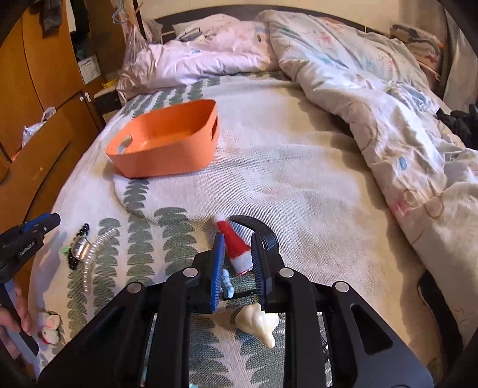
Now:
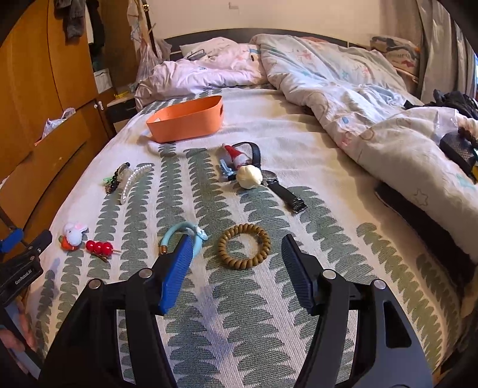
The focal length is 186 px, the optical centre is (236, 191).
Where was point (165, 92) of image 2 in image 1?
[150, 84]
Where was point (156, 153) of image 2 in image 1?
[121, 204]
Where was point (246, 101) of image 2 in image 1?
[252, 98]
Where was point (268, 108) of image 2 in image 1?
[283, 111]
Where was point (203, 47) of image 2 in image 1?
[198, 26]
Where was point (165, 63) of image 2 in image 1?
[150, 47]
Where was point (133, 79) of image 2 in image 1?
[120, 65]
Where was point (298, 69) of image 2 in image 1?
[317, 55]
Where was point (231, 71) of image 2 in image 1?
[232, 54]
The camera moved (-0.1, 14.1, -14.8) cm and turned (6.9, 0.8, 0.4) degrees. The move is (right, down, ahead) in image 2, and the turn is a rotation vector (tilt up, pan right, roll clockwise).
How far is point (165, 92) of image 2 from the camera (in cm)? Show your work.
In image 1: (150, 84)
Lens distortion: too large to triangulate
Depth by eye ≈ 77.8 cm
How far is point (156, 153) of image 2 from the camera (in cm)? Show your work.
In image 1: (121, 204)
Lens distortion: too large to triangulate
Depth by eye ≈ 40.2 cm
